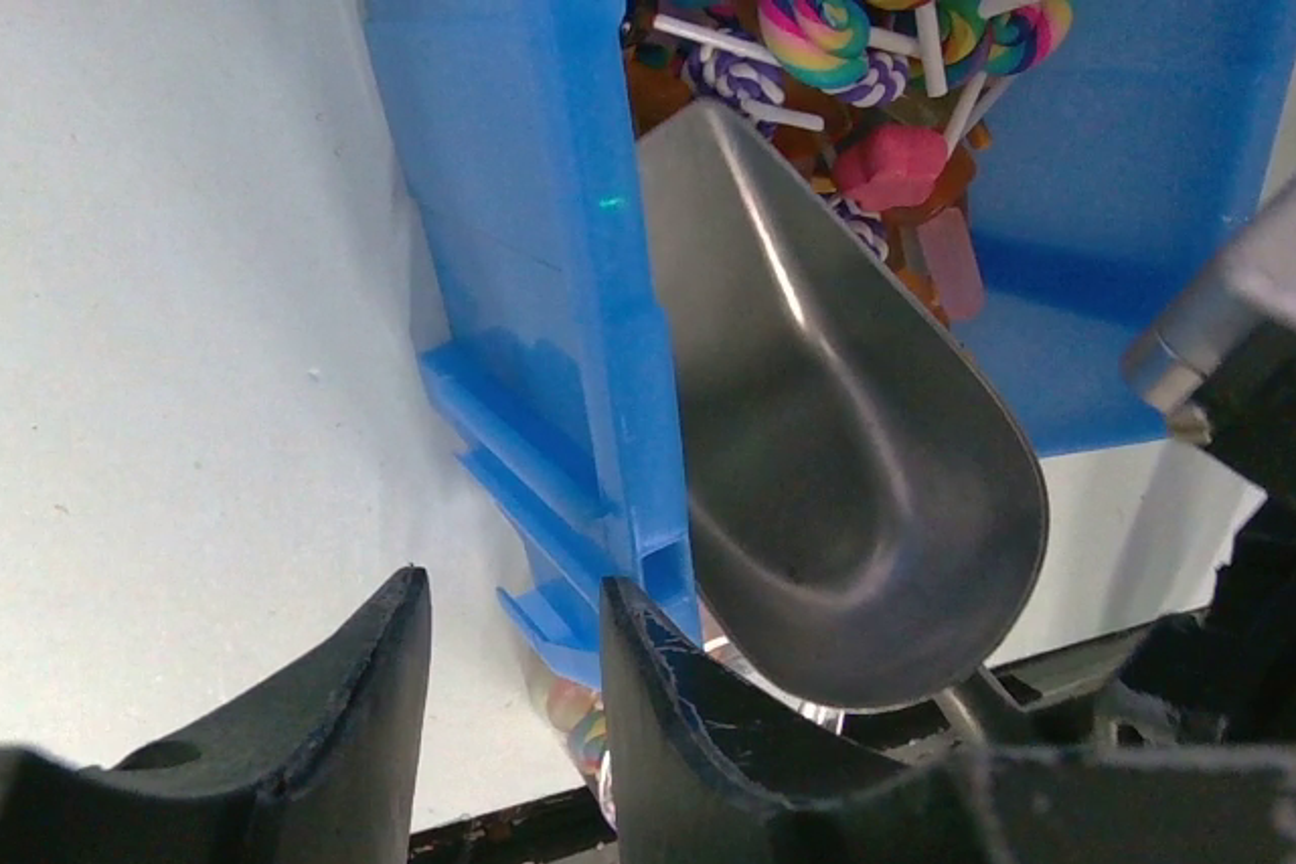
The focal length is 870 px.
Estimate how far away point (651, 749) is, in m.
0.09
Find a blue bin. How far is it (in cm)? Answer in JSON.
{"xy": [1135, 126], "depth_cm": 18.0}
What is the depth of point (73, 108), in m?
0.18
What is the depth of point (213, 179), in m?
0.19
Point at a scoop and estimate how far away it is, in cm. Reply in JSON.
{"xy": [861, 460], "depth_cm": 21.4}
